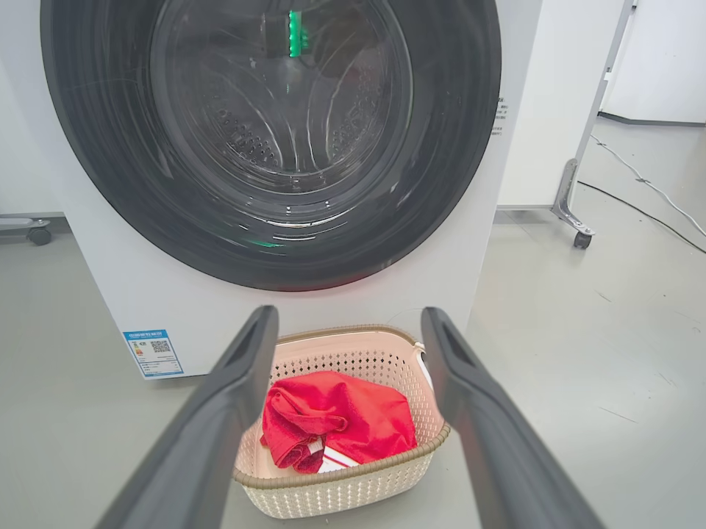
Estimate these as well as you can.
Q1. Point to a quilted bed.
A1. Quilted bed not visible.

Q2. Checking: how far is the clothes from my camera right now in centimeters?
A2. 45.9 cm.

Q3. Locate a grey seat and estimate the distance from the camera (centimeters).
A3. No grey seat in this image.

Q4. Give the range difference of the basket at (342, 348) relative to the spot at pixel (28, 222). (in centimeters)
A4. -45.3 cm.

